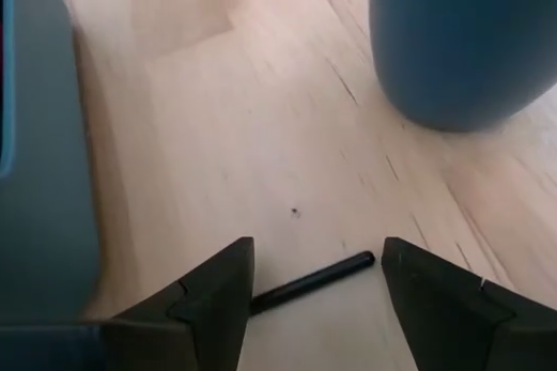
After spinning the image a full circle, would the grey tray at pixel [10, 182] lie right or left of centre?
left
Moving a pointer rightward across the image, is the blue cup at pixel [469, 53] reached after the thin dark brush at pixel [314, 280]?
yes
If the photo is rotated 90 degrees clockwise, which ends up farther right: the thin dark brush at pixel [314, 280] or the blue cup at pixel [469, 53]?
the blue cup
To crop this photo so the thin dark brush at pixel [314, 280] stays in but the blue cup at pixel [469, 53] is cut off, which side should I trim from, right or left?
right
